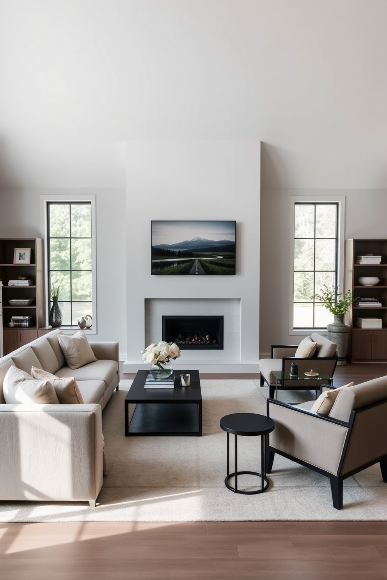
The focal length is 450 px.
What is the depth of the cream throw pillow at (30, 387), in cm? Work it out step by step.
Endpoints: (2, 390), (55, 390)
Physical span ≈ 36.7 cm
Span in pixels = 55 − 2 = 53 px
Depth = focal length × physical span ÷ span in pixels = 450 × 36.7 ÷ 53 = 311.6 cm
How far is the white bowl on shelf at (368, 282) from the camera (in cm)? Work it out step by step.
Endpoints: (358, 281), (379, 281)
Physical span ≈ 34.5 cm
Span in pixels = 379 − 358 = 21 px
Depth = focal length × physical span ÷ span in pixels = 450 × 34.5 ÷ 21 = 739.3 cm
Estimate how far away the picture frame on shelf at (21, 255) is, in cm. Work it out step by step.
Endpoints: (13, 256), (30, 256)
Physical span ≈ 27.4 cm
Span in pixels = 30 − 13 = 17 px
Depth = focal length × physical span ÷ span in pixels = 450 × 27.4 ÷ 17 = 725.3 cm
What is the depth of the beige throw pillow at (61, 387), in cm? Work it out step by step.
Endpoints: (32, 366), (83, 402)
Physical span ≈ 45.7 cm
Span in pixels = √((83 − 32)² + (402 − 366)²) = 62 px
Depth = focal length × physical span ÷ span in pixels = 450 × 45.7 ÷ 62 = 331.7 cm
